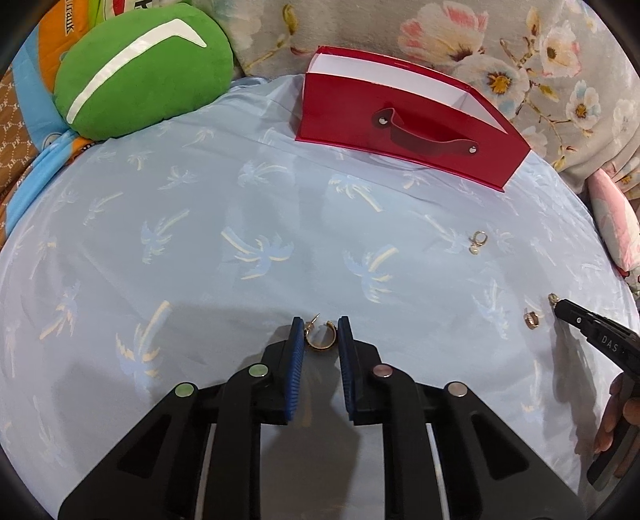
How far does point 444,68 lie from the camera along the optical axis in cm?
35.9

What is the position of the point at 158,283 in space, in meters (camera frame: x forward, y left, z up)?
(0.132, 0.103, -0.015)

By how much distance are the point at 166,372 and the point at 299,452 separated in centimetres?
7.8

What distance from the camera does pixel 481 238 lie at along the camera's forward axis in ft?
0.695

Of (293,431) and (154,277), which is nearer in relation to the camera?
(293,431)

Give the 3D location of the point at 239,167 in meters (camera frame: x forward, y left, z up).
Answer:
(0.217, 0.078, 0.089)

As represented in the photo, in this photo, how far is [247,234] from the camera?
0.168m

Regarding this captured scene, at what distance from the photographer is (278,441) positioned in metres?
0.091

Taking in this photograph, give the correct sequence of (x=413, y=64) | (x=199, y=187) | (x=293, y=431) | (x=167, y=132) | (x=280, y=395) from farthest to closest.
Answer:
(x=413, y=64) > (x=167, y=132) > (x=199, y=187) > (x=293, y=431) > (x=280, y=395)

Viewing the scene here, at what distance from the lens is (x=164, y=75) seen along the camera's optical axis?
250 millimetres

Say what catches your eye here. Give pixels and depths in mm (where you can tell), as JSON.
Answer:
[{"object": "red box", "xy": [400, 120], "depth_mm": 239}, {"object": "small huggie hoop", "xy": [532, 320]}, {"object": "ribbed gold hoop", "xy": [320, 338]}, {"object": "green cushion", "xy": [140, 76]}]

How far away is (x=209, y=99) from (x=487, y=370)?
52.8 centimetres

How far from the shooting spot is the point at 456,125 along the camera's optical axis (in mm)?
234

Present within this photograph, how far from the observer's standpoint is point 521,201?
30.2cm

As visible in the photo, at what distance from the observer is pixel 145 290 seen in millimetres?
127

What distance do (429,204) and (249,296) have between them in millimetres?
193

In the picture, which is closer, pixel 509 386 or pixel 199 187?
pixel 509 386

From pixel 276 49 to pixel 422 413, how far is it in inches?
22.62
